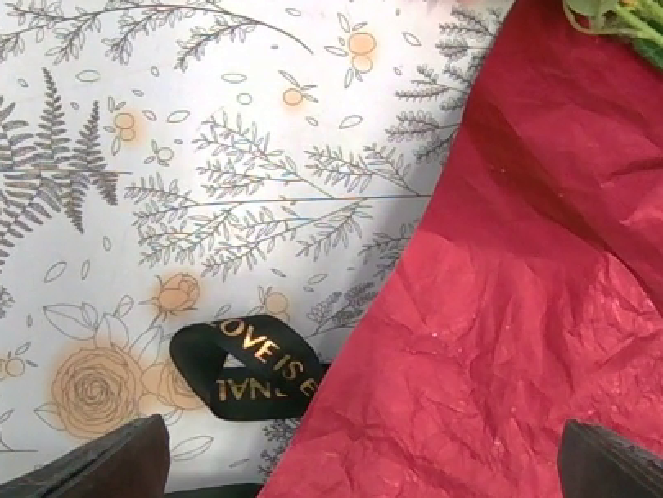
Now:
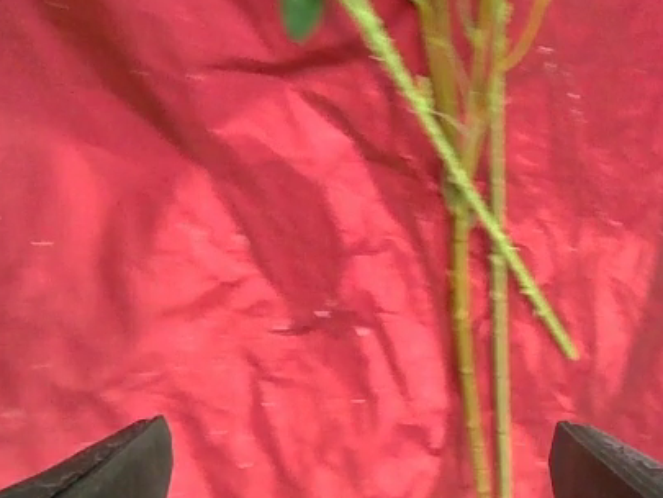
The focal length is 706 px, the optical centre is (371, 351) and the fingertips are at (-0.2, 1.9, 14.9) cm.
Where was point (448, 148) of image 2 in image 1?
out of view
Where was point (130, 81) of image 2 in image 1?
[555, 203]
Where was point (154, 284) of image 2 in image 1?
[586, 345]
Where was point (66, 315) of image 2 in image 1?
[526, 373]
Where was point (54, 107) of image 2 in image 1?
[507, 238]
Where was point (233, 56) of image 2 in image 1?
[631, 161]
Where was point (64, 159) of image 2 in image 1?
[516, 270]
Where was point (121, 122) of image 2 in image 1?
[551, 235]
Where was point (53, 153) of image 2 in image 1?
[508, 267]
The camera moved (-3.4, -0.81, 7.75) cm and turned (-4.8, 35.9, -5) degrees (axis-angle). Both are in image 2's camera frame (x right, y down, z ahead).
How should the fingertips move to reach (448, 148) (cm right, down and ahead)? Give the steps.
Same point in image 1: out of view, so can't triangulate
Estimated depth ≈ 32.2 cm
Right of the camera = (x − centre x) × depth / focal length = (448 − 371) × 32.2 / 706 = 3.5 cm
Down from the camera = (y − centre y) × depth / focal length = (148 − 351) × 32.2 / 706 = -9.3 cm
From the fingertips = (right, down, depth) − fingertips = (3.5, -9.3, 32.2) − (-0.2, 1.9, 14.9) = (3.7, -11.2, 17.3) cm
If I closed now, would that point be between the fingertips? no
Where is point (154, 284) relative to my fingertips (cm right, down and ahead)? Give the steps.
Same point in image 1: (586, 345)
Lens distortion: small
Without the rotation = (586, 345) rotated by (4.8, -35.9, 5) degrees = (131, 282)
Disparity in x = 131 − 154 = -23 px
Pixels from centre = 131 − 371 = -240 px
Depth = (focal length × move right − pixels from centre × move ahead) / disparity = (706 × (-3.4) − (-240) × 7.75) / (-23) = (-2400.4 − (-1860)) / (-23) = -540.4 / (-23) = 23.5 cm
Right of the camera = (x − centre x) × depth / focal length = (154 − 371) × 23.5 / 706 = -7.2 cm
Down from the camera = (y − centre y) × depth / focal length = (284 − 351) × 23.5 / 706 = -2.2 cm
From the fingertips = (right, down, depth) − fingertips = (-7.2, -2.2, 23.5) − (-0.2, 1.9, 14.9) = (-7.0, -4.1, 8.6) cm
If I closed now, would that point be between the fingertips? no
